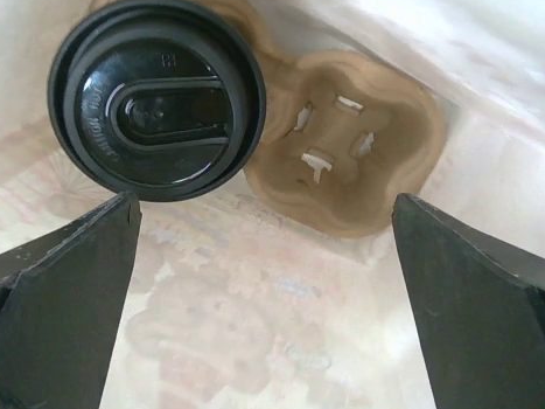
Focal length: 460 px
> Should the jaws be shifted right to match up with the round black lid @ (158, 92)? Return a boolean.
false
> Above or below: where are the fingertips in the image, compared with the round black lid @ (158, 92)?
below
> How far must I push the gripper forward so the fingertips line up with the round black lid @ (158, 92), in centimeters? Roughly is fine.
5 centimeters
